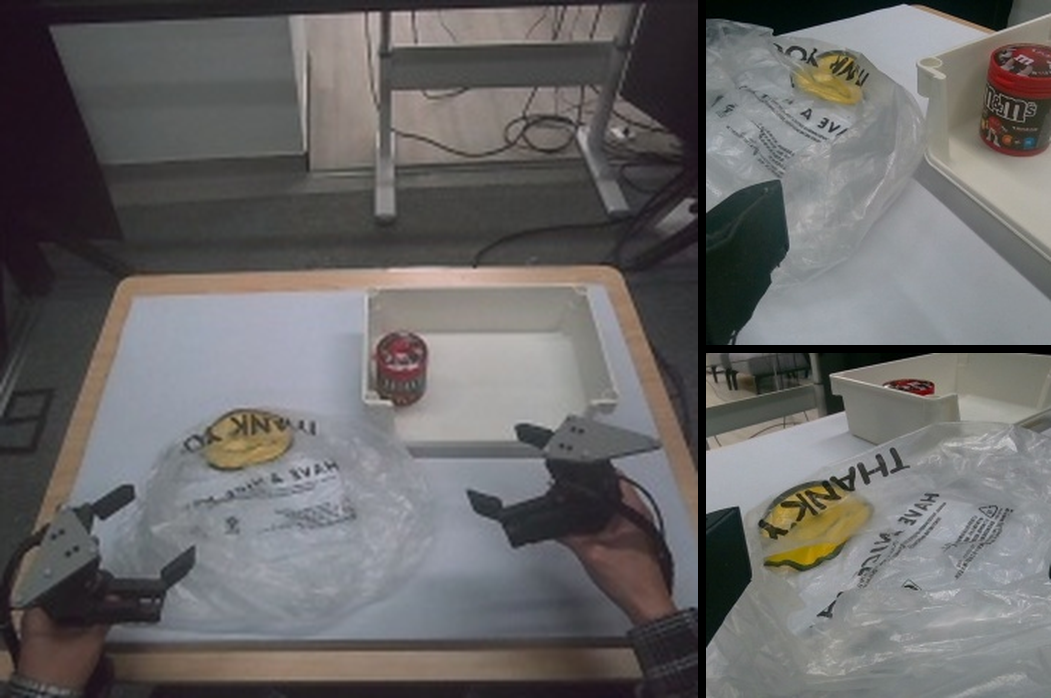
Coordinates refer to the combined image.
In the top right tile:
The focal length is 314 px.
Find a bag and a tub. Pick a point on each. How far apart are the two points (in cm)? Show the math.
Bag: pixel (749, 135), depth ≈ 28.5 cm
Tub: pixel (1025, 99), depth ≈ 23.0 cm
Difference in the image plane ≈ 23.3 cm
Depth difference = 28.5 − 23.0 = 5.5 cm
Distance = √(difference in the image plane² + depth difference²) = √(23.3² + 5.5²) = 23.9 cm
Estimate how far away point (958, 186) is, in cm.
21.7
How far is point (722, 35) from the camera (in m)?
0.34
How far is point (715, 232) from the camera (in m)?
0.06
